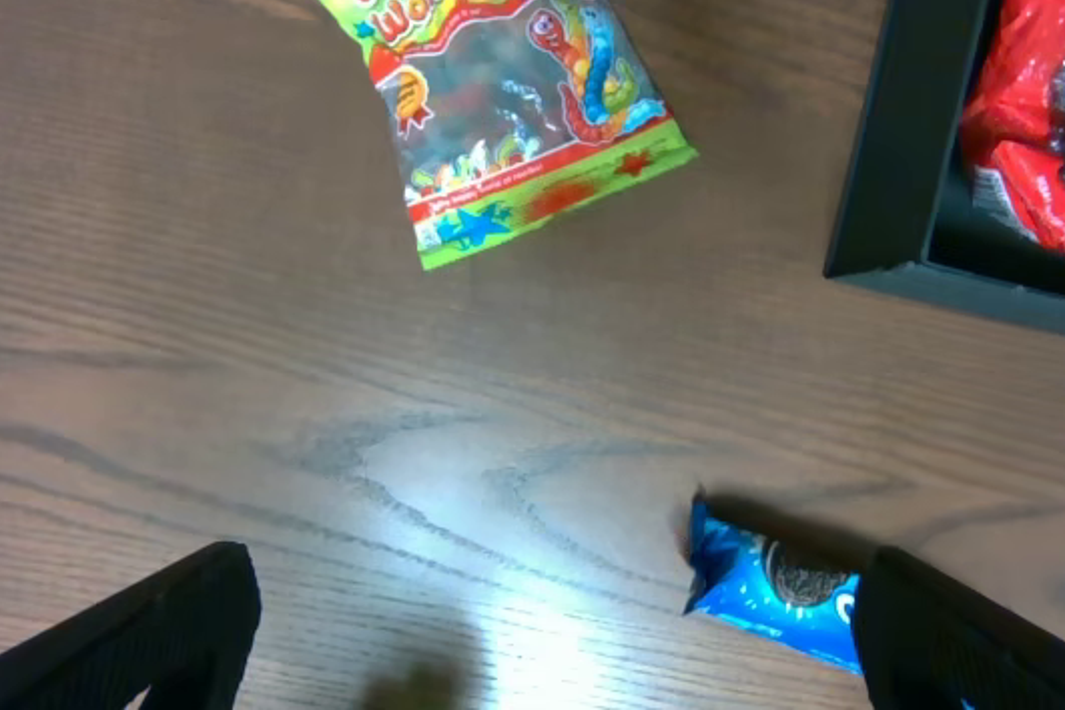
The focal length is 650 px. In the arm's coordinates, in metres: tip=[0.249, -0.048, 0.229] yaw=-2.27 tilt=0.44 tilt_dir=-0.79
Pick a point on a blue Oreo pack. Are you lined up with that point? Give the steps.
Blue Oreo pack: pixel (775, 592)
Going straight down, the gripper lands at: (528, 408)
Gap right in the image ≈ 0.113 m
Gap up in the image ≈ -0.080 m
Image right, in the arm's axes = (cos(yaw), sin(yaw)) = (cos(-2.27), sin(-2.27)) = (-0.644, -0.765)
Image up, in the arm's axes = (-sin(yaw), cos(yaw)) = (0.765, -0.644)
Move = gap right · image right + gap up · image up = 0.113 · (-0.644, -0.765) + (-0.080) · (0.765, -0.644) = (-0.134, -0.035) m
New position = tip + move = (0.249, -0.048) + (-0.134, -0.035) = (0.115, -0.083) m
Distance to move = √((-0.134)² + (-0.035)²) = 0.138 m
Lined up (within 0.02 m)? 0.138 ≥ 0.02, so no
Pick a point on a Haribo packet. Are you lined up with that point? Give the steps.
Haribo packet: pixel (534, 127)
Going straight down, the gripper lands at: (528, 408)
Gap right in the image ≈ 0.001 m
Gap up in the image ≈ 0.133 m
Image right, in the arm's axes = (cos(yaw), sin(yaw)) = (cos(-2.27), sin(-2.27)) = (-0.644, -0.765)
Image up, in the arm's axes = (-sin(yaw), cos(yaw)) = (0.765, -0.644)
Move = gap right · image right + gap up · image up = 0.001 · (-0.644, -0.765) + 0.133 · (0.765, -0.644) = (0.101, -0.086) m
New position = tip + move = (0.249, -0.048) + (0.101, -0.086) = (0.350, -0.134) m
Distance to move = √(0.101² + (-0.086)²) = 0.133 m
Lined up (within 0.02 m)? 0.133 ≥ 0.02, so no
